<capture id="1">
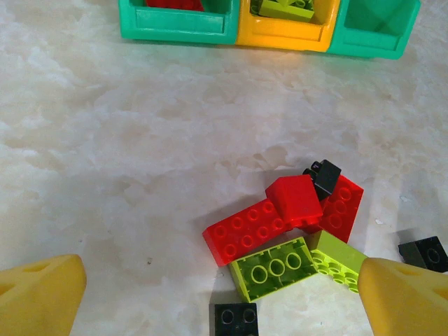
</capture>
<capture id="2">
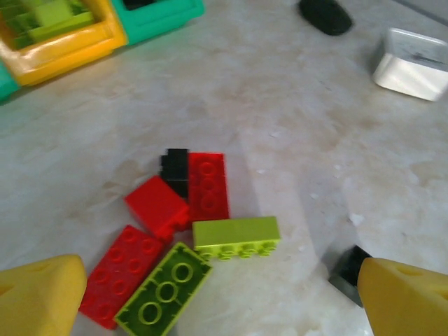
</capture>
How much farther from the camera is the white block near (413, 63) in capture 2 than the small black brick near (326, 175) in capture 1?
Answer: 7.5 cm.
